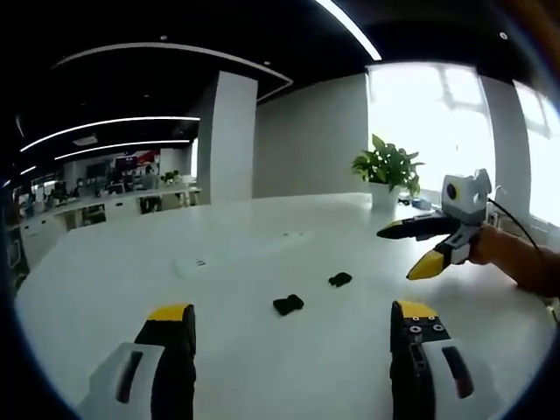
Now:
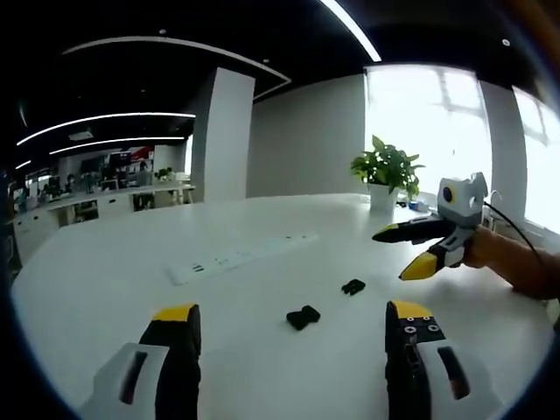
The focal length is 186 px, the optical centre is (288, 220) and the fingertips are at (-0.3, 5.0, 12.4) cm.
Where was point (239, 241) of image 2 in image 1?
[240, 239]
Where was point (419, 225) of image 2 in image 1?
[423, 221]
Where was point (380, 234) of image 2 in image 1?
[384, 230]
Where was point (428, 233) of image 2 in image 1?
[431, 229]
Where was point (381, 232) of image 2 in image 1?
[385, 228]
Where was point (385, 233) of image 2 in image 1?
[389, 229]
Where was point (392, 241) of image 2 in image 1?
[396, 238]
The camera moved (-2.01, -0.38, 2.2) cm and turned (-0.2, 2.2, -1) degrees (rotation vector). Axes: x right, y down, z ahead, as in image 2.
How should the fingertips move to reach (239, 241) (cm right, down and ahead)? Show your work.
In image 1: (240, 239)
Lens distortion: small
With the camera's turn undone = (240, 239) rotated by (0.2, -2.2, 1) degrees = (232, 238)
Shift in x = 232 - 239 = -7 px, too small to triangulate
Depth by eye ~ 35.1 cm
Right of the camera ~ -9.6 cm
Down from the camera ~ 4.0 cm
From the fingertips = (right, down, depth) - fingertips = (-9.6, 4.0, 35.1) - (-0.3, 5.0, 12.4) = (-9.3, -1.0, 22.7) cm
Would the fingertips close on that exact spot? no
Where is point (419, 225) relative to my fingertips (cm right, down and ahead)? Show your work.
In image 1: (423, 221)
Lens distortion: too large to triangulate
Depth by eye ~ 24.5 cm
Right of the camera ~ 21.1 cm
Down from the camera ~ 0.7 cm
From the fingertips = (right, down, depth) - fingertips = (21.1, 0.7, 24.5) - (-0.3, 5.0, 12.4) = (21.4, -4.3, 12.1) cm
Would the fingertips close on that exact spot? no
